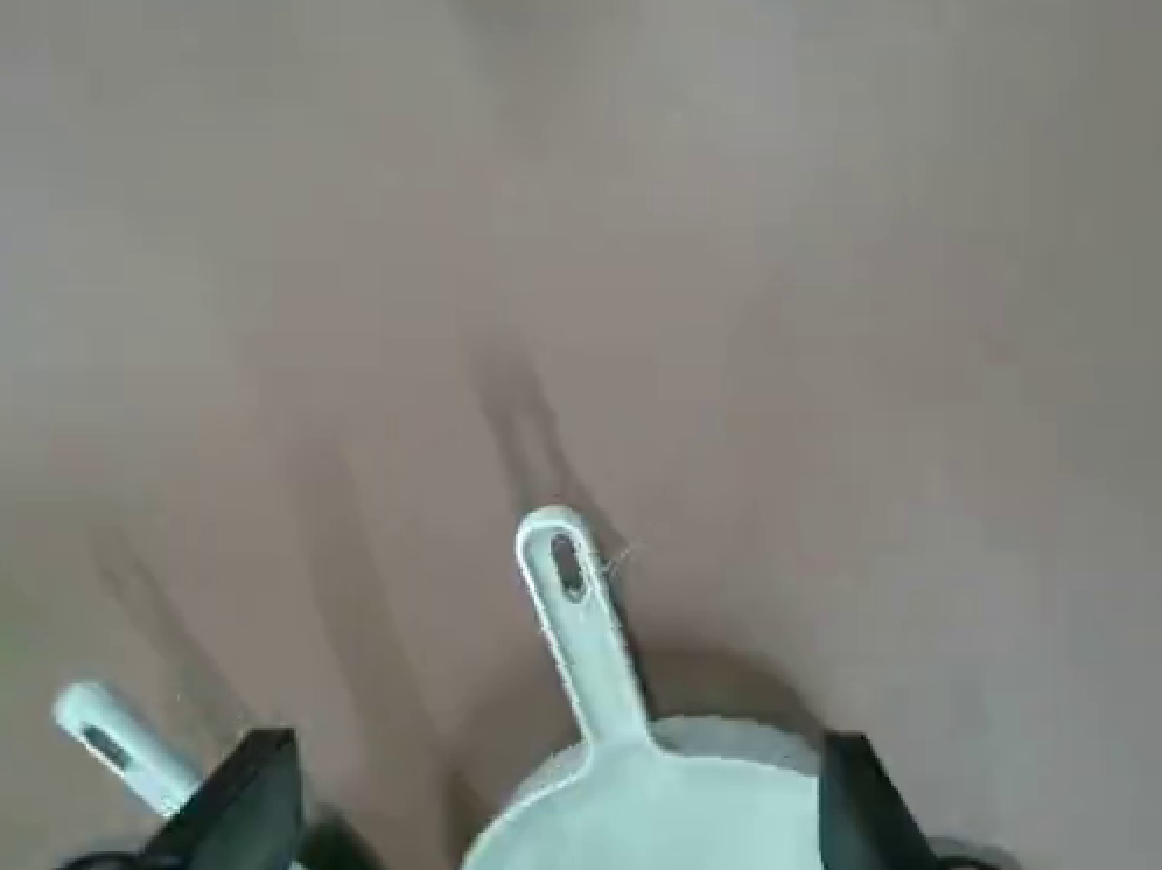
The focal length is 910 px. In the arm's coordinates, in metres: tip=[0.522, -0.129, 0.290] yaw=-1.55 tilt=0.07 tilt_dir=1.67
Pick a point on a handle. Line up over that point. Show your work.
Handle: pixel (554, 544)
Spot straight below the gripper: (647, 479)
Offset right in the picture ≈ -0.044 m
Offset up in the picture ≈ -0.029 m
Picture right, in the arm's axes = (cos(yaw), sin(yaw)) = (cos(-1.55), sin(-1.55)) = (0.021, -1.000)
Picture up, in the arm's axes = (-sin(yaw), cos(yaw)) = (1.000, 0.021)
Move = offset right × picture right + offset up × picture up = -0.044 × (0.021, -1.000) + (-0.029) × (1.000, 0.021) = (-0.030, 0.043) m
Target = tip + move = (0.522, -0.129) + (-0.030, 0.043) = (0.492, -0.086) m
Length of the move = √((-0.030)² + 0.043²) = 0.052 m
Lined up before moving (within 0.02 m)? 0.052 ≥ 0.02, so no
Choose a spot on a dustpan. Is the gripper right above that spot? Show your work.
Dustpan: pixel (652, 866)
Spot straight below the gripper: (647, 479)
Offset right in the picture ≈ 0.004 m
Offset up in the picture ≈ -0.198 m
Picture right, in the arm's axes = (cos(yaw), sin(yaw)) = (cos(-1.55), sin(-1.55)) = (0.021, -1.000)
Picture up, in the arm's axes = (-sin(yaw), cos(yaw)) = (1.000, 0.021)
Move = offset right × picture right + offset up × picture up = 0.004 × (0.021, -1.000) + (-0.198) × (1.000, 0.021) = (-0.198, -0.008) m
Target = tip + move = (0.522, -0.129) + (-0.198, -0.008) = (0.324, -0.137) m
Length of the move = √((-0.198)² + (-0.008)²) = 0.198 m
Lined up (within 0.02 m)? 0.198 ≥ 0.02, so no
